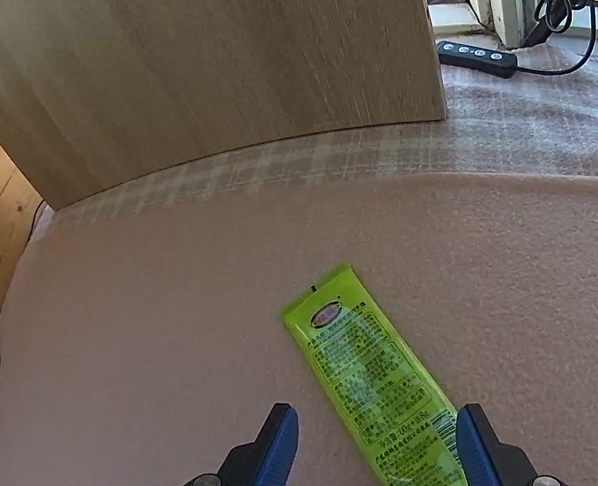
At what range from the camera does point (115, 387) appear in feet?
0.78

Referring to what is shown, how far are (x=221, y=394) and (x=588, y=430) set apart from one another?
181 millimetres

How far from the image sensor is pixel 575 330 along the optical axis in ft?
0.41

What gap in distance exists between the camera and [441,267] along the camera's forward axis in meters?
0.17

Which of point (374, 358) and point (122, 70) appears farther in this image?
point (122, 70)

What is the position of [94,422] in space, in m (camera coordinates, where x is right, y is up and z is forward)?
(-0.163, -0.122, 0.232)

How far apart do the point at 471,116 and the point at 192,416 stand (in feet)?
0.83

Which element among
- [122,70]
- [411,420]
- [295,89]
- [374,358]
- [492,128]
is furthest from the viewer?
[122,70]

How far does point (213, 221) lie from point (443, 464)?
21.9cm

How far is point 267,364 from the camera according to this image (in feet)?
0.61

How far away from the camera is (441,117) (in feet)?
0.74

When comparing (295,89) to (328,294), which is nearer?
(328,294)

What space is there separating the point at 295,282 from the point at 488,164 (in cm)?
12.9

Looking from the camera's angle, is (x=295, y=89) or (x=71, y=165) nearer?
(x=295, y=89)

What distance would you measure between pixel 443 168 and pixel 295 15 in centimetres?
13.2

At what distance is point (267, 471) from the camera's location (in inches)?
3.12

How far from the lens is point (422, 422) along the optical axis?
125 mm

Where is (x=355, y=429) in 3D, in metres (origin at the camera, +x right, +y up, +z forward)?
(0.021, -0.076, 0.139)

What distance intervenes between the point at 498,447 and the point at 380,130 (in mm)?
213

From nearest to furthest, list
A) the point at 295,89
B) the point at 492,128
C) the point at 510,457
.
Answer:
1. the point at 510,457
2. the point at 492,128
3. the point at 295,89

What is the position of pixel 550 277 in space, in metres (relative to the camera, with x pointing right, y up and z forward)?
(0.113, -0.012, 0.143)

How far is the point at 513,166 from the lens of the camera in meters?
0.18

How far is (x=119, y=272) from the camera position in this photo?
0.997ft
